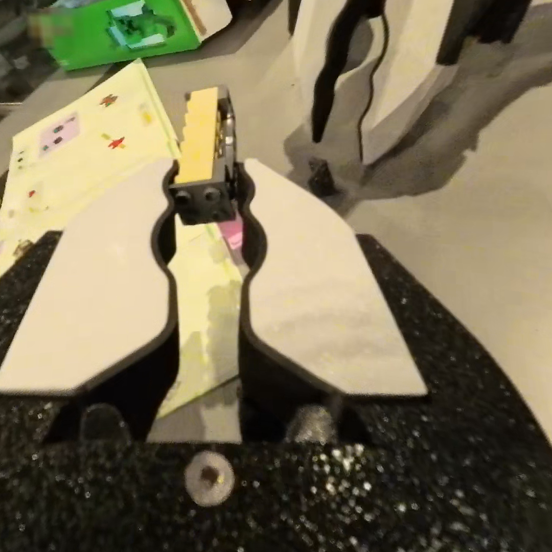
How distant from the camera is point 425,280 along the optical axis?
0.186 m

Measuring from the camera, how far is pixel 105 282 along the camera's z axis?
0.259ft

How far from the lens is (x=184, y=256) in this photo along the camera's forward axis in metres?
0.232

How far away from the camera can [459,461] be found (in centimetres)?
6.7

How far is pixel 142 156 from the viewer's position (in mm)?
302

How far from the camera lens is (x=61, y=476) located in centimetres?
5.2

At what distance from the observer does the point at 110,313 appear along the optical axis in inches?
2.91

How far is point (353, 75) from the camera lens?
0.898 feet

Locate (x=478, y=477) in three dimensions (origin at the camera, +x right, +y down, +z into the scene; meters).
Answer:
(0.025, 0.025, 0.066)

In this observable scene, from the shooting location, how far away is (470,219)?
0.635 feet
